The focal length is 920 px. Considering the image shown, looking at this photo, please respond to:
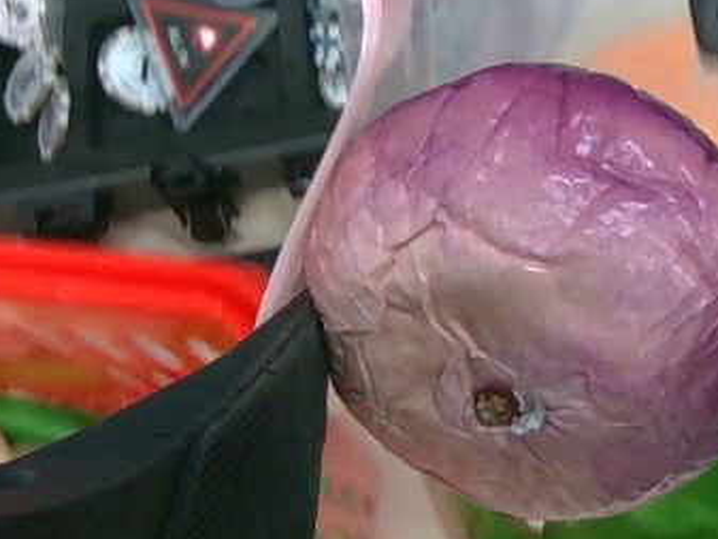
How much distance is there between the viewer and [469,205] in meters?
0.12

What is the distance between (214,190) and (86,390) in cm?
20.0

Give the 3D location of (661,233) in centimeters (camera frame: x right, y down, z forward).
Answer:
(3.8, -0.4, 11.3)

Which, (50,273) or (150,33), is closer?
(50,273)

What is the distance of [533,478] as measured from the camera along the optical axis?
12.9 cm

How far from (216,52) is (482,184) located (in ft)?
1.15

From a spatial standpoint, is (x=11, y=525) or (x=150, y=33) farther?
(x=150, y=33)

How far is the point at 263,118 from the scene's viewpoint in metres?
0.43

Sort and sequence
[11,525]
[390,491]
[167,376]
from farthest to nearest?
[390,491], [167,376], [11,525]

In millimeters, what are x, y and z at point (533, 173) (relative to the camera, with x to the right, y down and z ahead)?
(22, -12, 116)

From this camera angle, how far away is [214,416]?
0.10m

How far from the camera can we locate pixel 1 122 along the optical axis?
18.80 inches

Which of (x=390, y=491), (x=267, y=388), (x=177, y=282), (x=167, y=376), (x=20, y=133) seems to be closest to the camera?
(x=267, y=388)

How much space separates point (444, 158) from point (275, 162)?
0.32 meters

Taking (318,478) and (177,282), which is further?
(177,282)

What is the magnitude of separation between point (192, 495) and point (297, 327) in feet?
0.14

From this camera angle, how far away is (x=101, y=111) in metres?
0.46

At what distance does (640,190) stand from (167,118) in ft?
1.22

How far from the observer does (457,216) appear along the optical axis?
11.7cm

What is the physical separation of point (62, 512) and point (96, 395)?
18.9 cm

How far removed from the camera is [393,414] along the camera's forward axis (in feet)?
0.43

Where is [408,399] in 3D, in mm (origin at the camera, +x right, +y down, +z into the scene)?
(7, 18, 130)

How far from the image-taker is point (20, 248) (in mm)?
220
